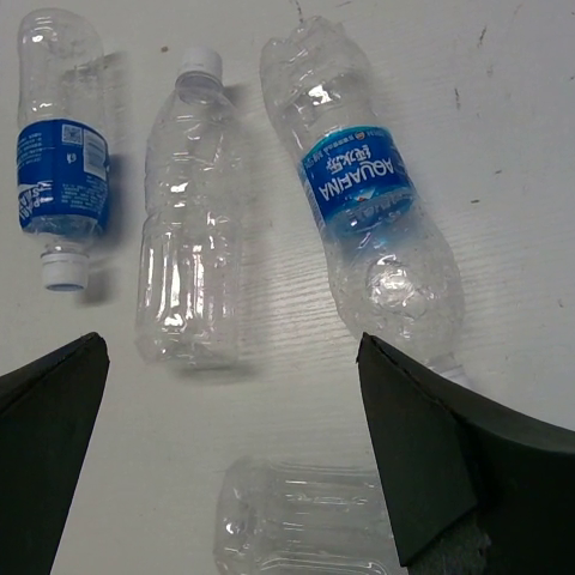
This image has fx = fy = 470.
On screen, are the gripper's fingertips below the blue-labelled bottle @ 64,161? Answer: yes
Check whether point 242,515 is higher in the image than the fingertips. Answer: no
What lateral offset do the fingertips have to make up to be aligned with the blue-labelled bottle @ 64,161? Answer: 0.123 meters to the left
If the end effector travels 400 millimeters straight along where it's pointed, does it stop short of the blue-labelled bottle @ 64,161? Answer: no
